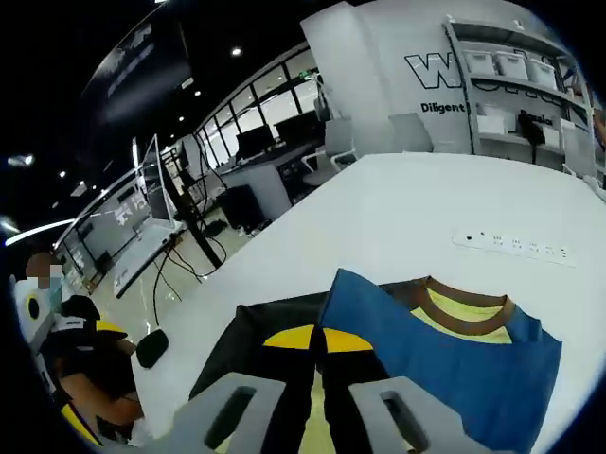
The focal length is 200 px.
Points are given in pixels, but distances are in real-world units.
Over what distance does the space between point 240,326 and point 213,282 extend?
266mm

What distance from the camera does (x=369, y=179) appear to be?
0.787 metres

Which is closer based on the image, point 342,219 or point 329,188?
point 342,219

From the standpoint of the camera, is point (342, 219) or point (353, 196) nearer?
point (342, 219)

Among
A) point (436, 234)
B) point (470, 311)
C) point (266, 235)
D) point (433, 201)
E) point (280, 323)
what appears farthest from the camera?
point (266, 235)

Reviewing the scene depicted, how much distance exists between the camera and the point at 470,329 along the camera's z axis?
0.562ft

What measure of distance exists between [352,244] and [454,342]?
0.305 m

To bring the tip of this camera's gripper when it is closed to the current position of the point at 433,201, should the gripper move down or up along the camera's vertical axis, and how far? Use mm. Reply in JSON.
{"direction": "up", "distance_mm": 145}

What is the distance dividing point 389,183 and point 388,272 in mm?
451

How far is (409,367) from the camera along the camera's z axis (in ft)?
0.529

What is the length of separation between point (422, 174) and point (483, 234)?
42.4 cm

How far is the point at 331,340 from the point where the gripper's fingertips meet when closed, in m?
0.038

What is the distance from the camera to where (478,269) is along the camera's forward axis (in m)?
0.240

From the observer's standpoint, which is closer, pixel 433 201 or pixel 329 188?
pixel 433 201

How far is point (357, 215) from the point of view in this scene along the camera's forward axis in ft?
1.802

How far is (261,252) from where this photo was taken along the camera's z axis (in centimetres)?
56.1

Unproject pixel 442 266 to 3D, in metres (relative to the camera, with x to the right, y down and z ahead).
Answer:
(0.222, 0.053, 0.284)

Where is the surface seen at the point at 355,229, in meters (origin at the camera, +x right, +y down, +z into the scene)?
(0.109, -0.015, 0.488)

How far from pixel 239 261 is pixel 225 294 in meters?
0.142

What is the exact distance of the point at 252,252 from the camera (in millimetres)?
584

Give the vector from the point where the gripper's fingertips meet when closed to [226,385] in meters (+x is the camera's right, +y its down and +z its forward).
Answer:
(-0.041, -0.003, -0.077)

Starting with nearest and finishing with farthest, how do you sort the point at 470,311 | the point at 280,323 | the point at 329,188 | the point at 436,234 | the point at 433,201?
the point at 470,311 → the point at 280,323 → the point at 436,234 → the point at 433,201 → the point at 329,188

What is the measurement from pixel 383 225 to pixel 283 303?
11.44 inches

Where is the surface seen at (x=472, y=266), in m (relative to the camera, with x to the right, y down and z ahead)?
(0.269, 0.052, 0.251)

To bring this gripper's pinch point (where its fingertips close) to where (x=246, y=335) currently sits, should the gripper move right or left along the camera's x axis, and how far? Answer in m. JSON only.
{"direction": "left", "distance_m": 0.118}

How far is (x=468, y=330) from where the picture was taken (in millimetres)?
172

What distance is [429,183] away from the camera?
55.6 cm
